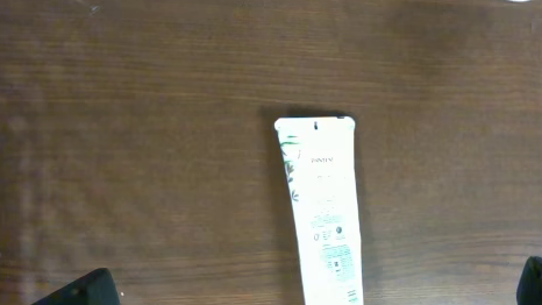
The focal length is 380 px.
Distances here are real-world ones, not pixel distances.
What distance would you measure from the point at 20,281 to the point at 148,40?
0.778ft

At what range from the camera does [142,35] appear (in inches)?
14.01

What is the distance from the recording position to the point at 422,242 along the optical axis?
0.358 meters

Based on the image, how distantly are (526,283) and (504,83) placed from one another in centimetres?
35.4

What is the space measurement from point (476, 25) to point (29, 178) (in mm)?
447

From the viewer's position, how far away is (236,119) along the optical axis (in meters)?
0.356

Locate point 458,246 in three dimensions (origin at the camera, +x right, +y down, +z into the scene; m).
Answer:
(0.188, 0.094, 0.359)

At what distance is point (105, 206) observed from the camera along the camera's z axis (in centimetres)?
35.0

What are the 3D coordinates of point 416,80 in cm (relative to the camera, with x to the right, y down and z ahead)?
(14.5, -7.1, 36.3)

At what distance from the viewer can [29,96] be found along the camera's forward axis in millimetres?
351

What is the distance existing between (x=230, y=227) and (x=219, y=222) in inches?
0.45

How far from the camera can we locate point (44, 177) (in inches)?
13.74

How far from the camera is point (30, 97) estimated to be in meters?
0.351

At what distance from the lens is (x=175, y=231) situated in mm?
351

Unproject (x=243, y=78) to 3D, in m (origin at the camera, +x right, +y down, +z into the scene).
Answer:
(-0.025, -0.069, 0.357)

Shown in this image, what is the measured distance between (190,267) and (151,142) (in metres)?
0.118

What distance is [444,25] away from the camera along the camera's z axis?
14.39 inches

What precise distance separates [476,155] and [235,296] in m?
0.273
